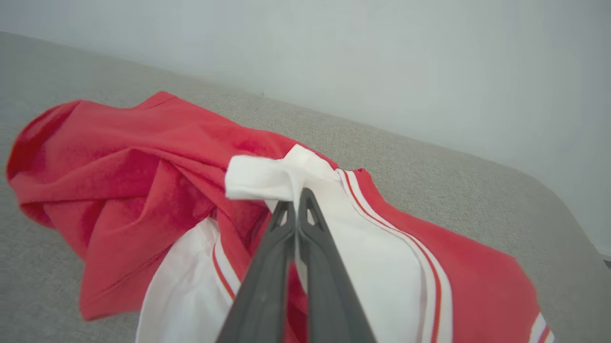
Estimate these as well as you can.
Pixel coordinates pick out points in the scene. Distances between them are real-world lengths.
[INFO] Distance (pixel (510, 128), pixel (397, 184)): 16.0 inches
[INFO] pixel (506, 207) range from camera: 10.1 inches
[INFO] pixel (510, 128) vs pixel (397, 184) nearer: Pixel (397, 184)
[INFO] pixel (506, 207) distance from pixel (277, 96): 17.1 inches
[INFO] estimated depth of pixel (263, 32): 16.4 inches
[INFO] pixel (277, 96) camera range: 19.7 inches
[INFO] distance from camera to pixel (137, 56): 19.1 inches
[INFO] d(pixel (263, 32), pixel (137, 56)): 11.5 inches
